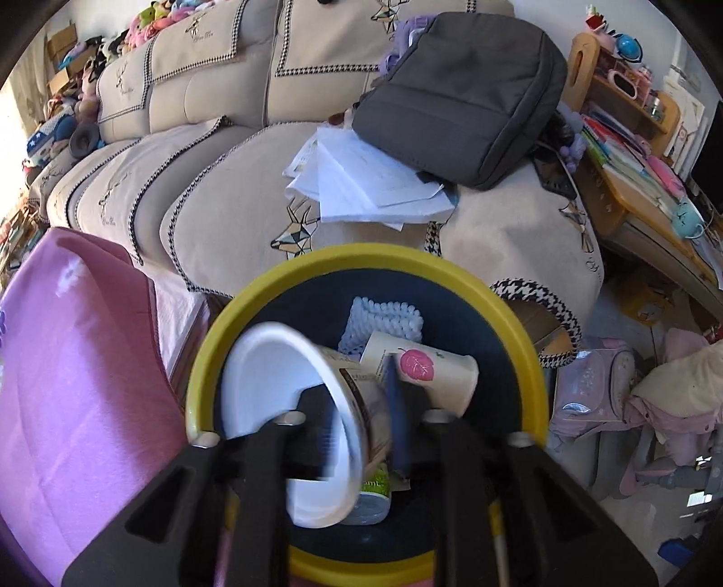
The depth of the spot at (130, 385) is 12.1 centimeters.
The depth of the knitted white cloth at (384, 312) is 22.4 centimeters.
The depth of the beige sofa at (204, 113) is 78.4 centimeters.
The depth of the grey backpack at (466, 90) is 34.8 centimeters.
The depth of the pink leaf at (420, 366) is 19.0 centimeters.
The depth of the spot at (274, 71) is 66.9 centimeters.
